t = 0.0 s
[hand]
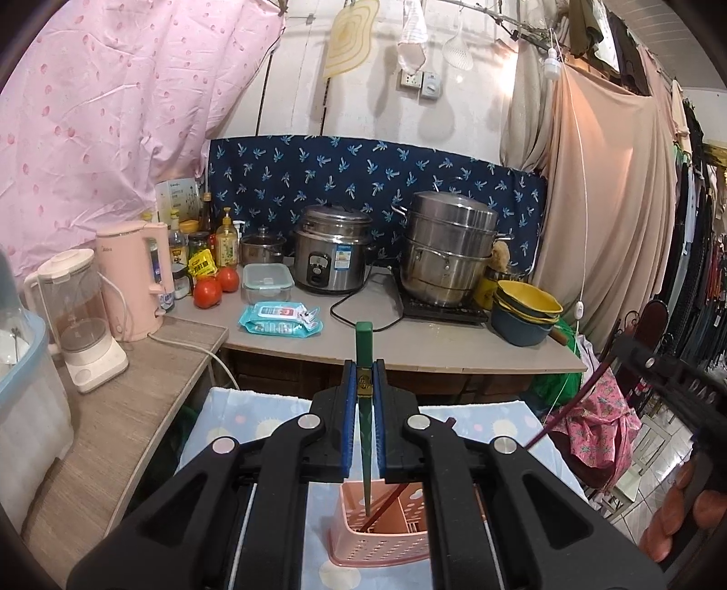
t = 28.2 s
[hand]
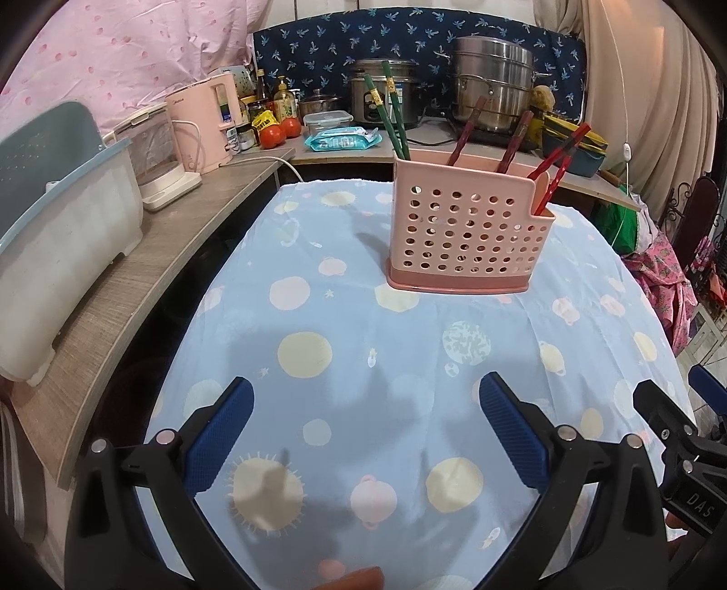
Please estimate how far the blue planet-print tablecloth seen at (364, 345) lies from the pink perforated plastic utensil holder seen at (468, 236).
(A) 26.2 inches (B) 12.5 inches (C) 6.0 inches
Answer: (C)
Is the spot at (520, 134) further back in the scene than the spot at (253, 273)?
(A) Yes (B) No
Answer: (B)
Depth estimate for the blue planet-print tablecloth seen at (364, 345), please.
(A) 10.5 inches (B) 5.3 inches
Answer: (A)
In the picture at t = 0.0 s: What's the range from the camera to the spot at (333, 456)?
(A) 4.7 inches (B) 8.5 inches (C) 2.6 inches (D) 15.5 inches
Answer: (C)
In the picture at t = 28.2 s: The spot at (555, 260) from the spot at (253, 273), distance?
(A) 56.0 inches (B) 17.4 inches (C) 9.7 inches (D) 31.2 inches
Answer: (B)
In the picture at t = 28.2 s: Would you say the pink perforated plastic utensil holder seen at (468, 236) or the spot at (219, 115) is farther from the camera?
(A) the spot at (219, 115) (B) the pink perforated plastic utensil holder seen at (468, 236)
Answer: (A)
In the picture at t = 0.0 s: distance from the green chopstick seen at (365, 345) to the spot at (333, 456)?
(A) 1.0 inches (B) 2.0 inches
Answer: (B)
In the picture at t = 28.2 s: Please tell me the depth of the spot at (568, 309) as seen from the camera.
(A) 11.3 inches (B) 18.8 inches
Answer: (A)
